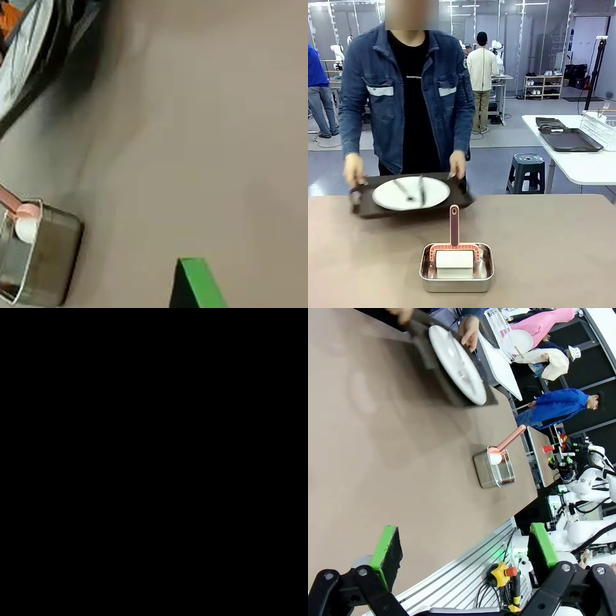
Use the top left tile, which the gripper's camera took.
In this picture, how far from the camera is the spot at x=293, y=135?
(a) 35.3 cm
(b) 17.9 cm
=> a
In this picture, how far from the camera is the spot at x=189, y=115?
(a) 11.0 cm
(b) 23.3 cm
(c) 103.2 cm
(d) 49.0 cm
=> d
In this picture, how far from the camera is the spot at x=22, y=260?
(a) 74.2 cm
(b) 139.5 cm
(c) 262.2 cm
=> a
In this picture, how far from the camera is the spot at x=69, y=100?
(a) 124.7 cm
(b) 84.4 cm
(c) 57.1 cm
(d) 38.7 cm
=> b
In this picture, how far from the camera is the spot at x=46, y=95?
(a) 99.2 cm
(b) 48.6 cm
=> a
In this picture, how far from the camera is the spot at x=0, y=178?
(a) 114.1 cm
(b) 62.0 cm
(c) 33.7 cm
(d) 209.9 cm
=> a
